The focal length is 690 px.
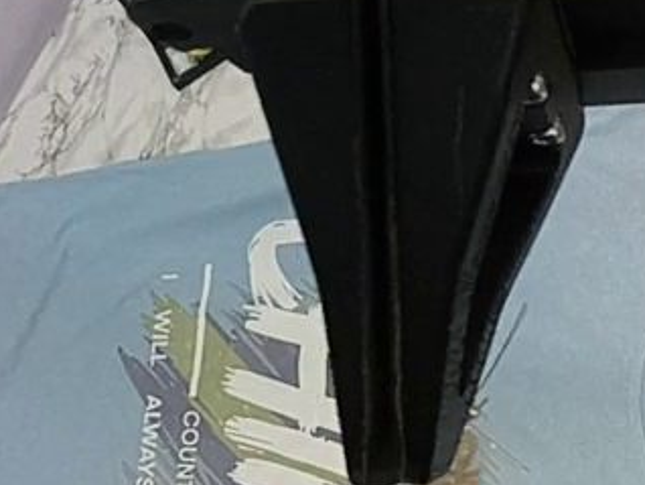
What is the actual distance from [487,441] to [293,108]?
31.7 centimetres

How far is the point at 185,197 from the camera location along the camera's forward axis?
0.520 meters

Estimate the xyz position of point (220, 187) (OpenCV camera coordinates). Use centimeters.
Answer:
(-7.8, -4.1, 51.4)

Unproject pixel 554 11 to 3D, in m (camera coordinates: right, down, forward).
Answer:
(0.036, -0.035, 0.097)

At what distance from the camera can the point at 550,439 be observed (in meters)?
0.355

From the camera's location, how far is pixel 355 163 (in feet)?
0.307

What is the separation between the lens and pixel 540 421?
362 millimetres

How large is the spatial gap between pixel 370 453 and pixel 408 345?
0.061 ft

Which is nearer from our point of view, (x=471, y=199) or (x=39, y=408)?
(x=471, y=199)

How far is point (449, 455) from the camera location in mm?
107

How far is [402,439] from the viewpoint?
102 millimetres

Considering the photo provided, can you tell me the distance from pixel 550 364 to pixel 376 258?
12.24 inches

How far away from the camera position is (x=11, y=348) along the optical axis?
51.7cm

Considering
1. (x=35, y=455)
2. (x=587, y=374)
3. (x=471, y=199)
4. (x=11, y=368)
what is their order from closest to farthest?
(x=471, y=199)
(x=587, y=374)
(x=35, y=455)
(x=11, y=368)

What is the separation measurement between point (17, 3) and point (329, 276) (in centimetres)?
71.3

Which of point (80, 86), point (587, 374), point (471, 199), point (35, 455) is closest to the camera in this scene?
point (471, 199)

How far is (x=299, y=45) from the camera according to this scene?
9.5 cm

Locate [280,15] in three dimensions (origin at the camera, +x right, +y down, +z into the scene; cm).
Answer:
(-0.6, -3.3, 9.6)

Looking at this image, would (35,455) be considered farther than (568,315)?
Yes

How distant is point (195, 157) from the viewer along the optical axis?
21.05 inches

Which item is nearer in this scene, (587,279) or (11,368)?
(587,279)

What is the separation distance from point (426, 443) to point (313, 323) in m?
0.340
